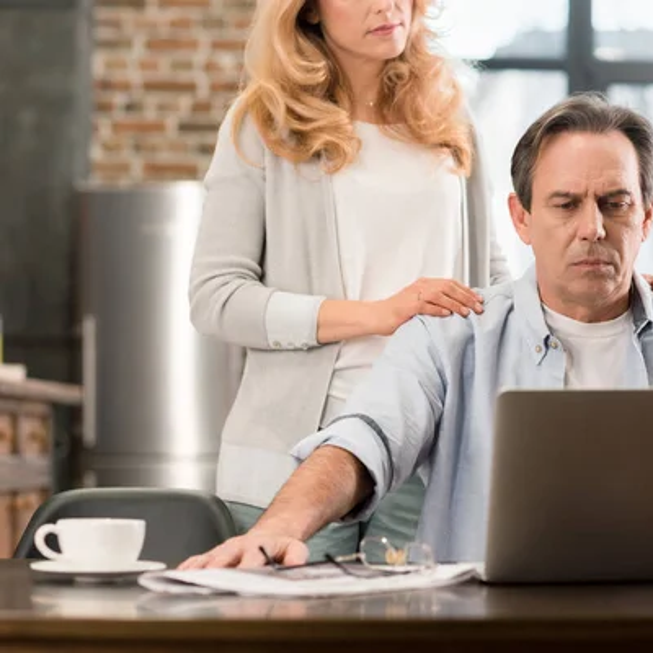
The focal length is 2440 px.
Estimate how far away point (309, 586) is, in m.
2.438
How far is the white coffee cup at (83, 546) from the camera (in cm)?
260.5
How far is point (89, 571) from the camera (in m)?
2.546
